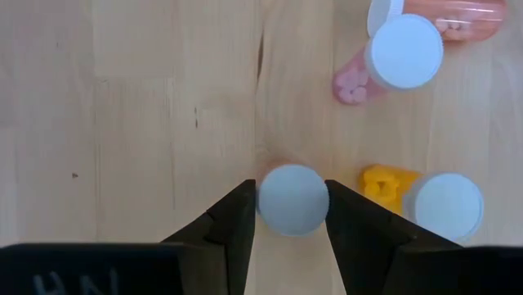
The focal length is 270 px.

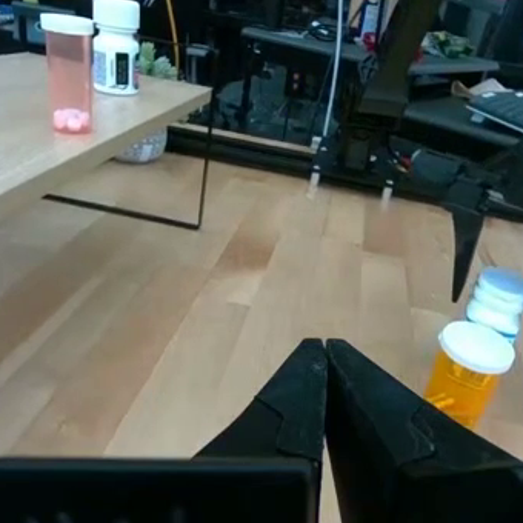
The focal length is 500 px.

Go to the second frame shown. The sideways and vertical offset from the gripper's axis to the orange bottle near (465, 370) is 11 cm to the right and 10 cm down.
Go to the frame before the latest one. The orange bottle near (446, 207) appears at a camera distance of 10 cm.
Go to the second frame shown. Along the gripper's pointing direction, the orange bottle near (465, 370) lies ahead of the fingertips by 18 cm.
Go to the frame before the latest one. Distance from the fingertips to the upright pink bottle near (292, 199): 1 cm.
